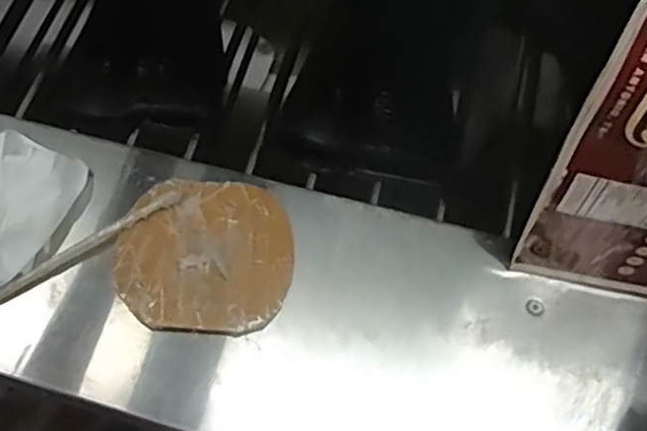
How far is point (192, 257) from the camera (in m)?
0.580
